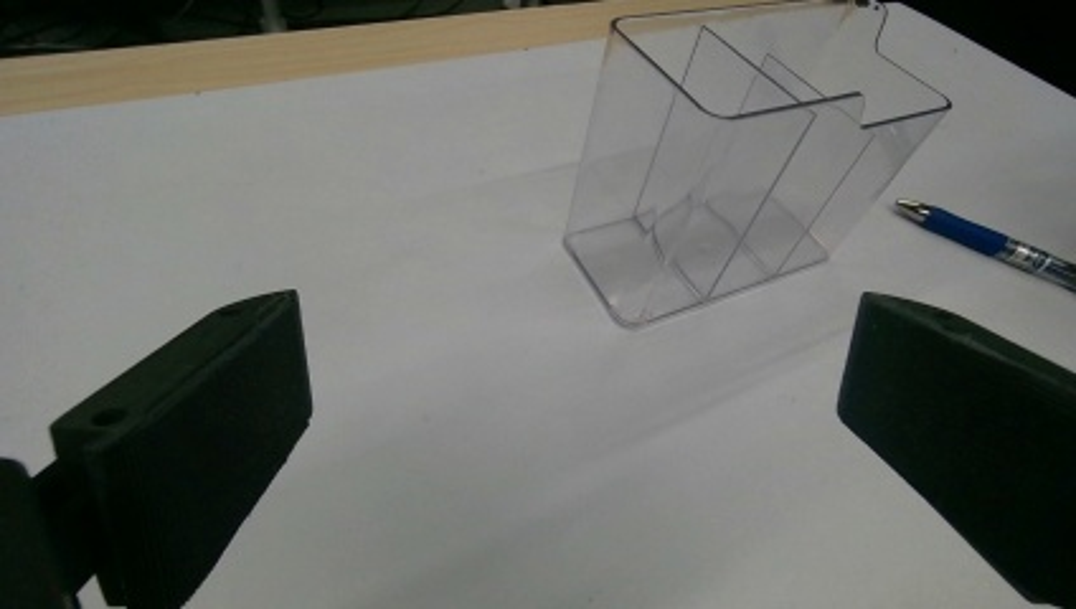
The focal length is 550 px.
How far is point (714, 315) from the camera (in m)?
0.24
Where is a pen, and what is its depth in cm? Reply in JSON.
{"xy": [942, 222], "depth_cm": 29.1}
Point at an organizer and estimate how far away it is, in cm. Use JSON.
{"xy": [760, 120], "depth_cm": 15.8}
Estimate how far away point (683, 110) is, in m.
0.16
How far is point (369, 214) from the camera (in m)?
0.26
